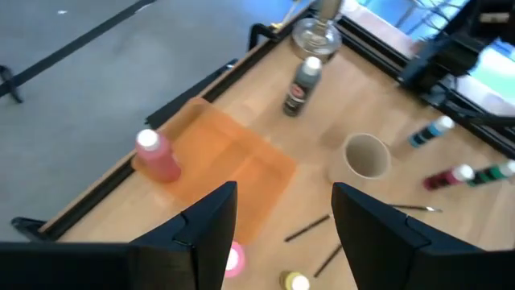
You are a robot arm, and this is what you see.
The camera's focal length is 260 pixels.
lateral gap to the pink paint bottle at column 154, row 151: 16.9 centimetres left.
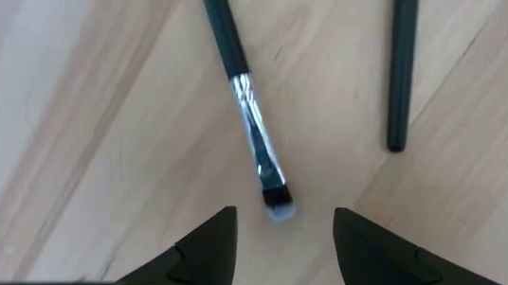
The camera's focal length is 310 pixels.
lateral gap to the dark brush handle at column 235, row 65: 1.9 centimetres left.
